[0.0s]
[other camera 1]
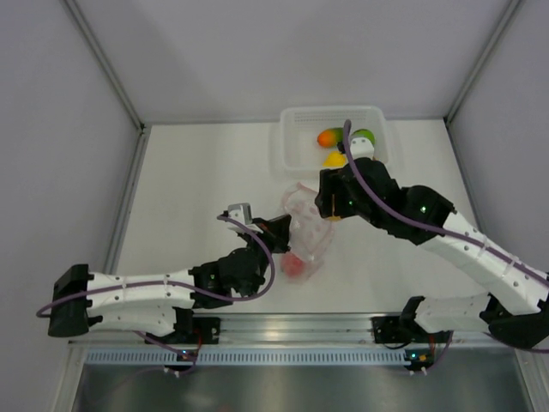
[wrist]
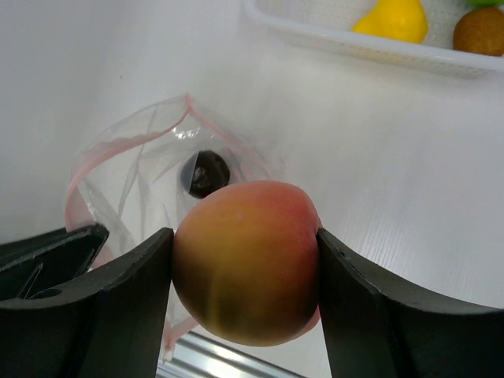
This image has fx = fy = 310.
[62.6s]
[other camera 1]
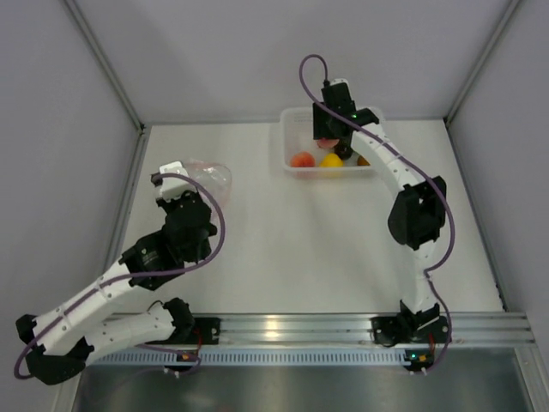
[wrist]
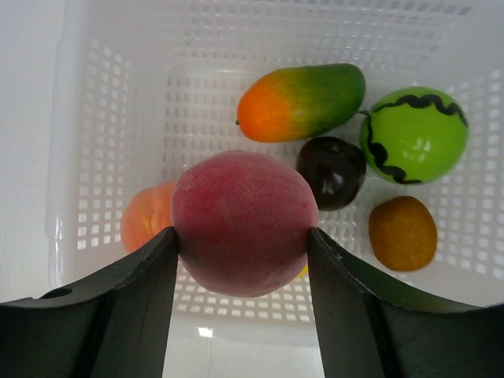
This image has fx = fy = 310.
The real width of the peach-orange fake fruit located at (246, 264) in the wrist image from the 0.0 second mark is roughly 61mm.
